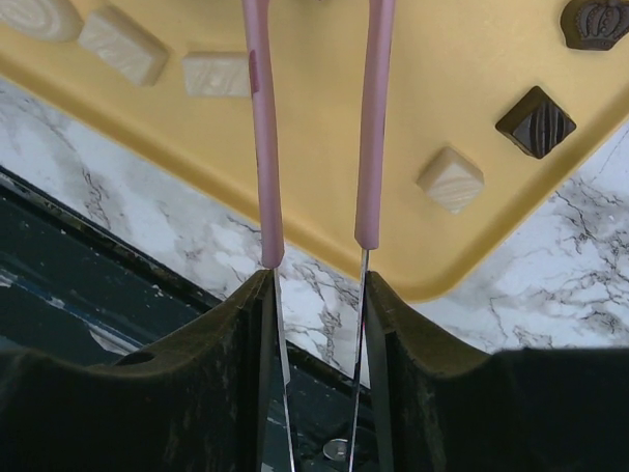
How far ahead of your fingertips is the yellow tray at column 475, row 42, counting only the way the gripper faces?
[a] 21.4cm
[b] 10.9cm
b
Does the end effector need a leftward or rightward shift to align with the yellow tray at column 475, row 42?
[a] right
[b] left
a
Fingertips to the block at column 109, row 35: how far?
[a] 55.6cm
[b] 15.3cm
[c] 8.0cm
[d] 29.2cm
b
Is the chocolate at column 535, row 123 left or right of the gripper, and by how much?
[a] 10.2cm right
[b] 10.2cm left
a
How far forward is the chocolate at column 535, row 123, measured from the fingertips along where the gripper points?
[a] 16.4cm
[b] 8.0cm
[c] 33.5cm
b
